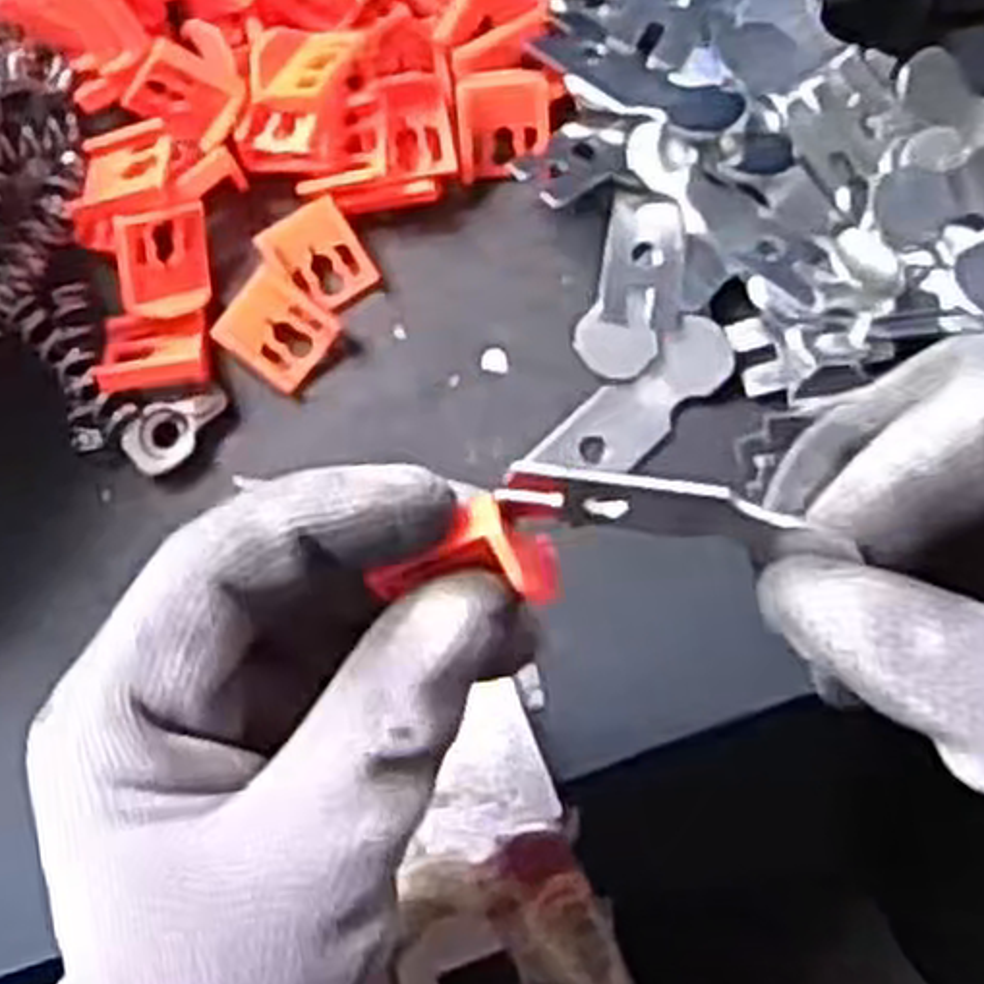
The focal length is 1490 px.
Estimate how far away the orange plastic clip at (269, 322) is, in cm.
40.6
